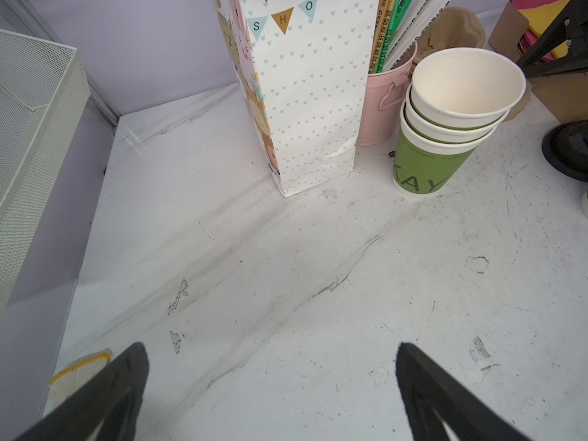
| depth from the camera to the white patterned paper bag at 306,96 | 9.9 in |
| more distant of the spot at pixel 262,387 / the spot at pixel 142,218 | the spot at pixel 142,218 |
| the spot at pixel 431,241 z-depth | 12.7 in |
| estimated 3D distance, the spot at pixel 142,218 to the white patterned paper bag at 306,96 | 12.9 in |
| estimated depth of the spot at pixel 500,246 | 12.3 in |
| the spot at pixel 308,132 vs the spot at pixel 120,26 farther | the spot at pixel 120,26 |
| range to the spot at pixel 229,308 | 12.4 in |
